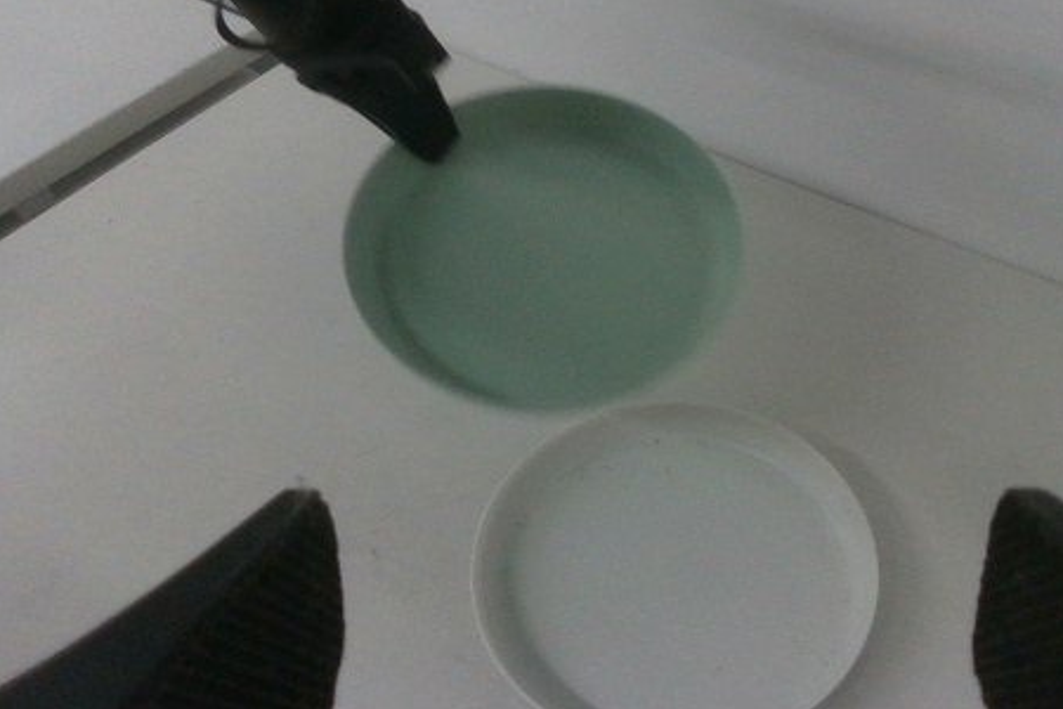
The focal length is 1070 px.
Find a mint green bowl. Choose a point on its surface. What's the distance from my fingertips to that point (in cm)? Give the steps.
Where the fingertips would meet: pixel (662, 571), depth: about 11.9 cm
Mint green bowl: pixel (542, 251), depth: about 51.1 cm
Ahead = object depth - fingertip depth = 51.1 - 11.9 = 39.2 cm
Right of the fingertips: about -3.6 cm
Down from the fingertips: about -4.8 cm
Distance = sqrt(ahead^2 + right^2 + down^2) = sqrt(39.2^2 + (-3.6)^2 + (-4.8)^2) = 39.7 cm
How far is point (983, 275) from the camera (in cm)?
63.8
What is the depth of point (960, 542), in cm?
51.9
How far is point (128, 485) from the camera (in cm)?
56.3
